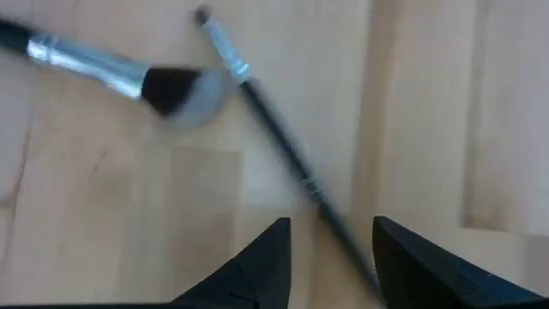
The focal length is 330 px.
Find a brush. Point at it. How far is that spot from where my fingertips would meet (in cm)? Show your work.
Where the fingertips would meet: pixel (338, 233), depth ≈ 10.9 cm
Brush: pixel (181, 91), depth ≈ 12.2 cm
Ahead = object depth - fingertip depth = 12.2 - 10.9 = 1.3 cm
Right of the fingertips ≈ -5.8 cm
Down from the fingertips ≈ -5.1 cm
Total distance = √(ahead² + right² + down²) = √(1.3² + (-5.8)² + (-5.1)²) = 7.8 cm
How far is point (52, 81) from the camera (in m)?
0.134
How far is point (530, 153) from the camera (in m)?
0.129
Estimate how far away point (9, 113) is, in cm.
13.4
